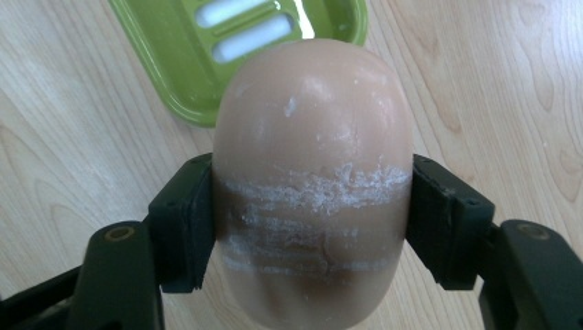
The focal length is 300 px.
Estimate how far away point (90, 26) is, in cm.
14.3
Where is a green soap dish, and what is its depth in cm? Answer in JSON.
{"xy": [195, 37], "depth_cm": 12.5}
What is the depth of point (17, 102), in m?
0.15
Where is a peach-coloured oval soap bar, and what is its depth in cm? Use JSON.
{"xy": [312, 157], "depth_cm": 6.5}
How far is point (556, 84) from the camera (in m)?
0.17
